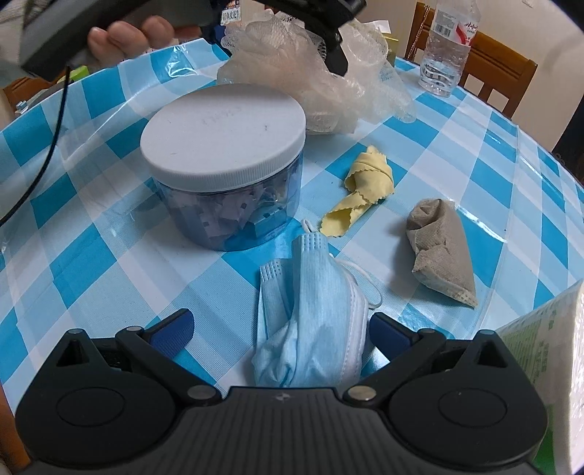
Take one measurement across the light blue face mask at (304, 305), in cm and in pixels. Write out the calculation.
Physical size ≈ 6.1 cm
Opposite edges: (258, 301), (368, 311)
Size in pixels = √((368 - 258)² + (311 - 301)²) = 110 px
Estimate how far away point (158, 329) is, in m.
0.105
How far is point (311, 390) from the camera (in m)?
0.063
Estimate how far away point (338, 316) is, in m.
0.128
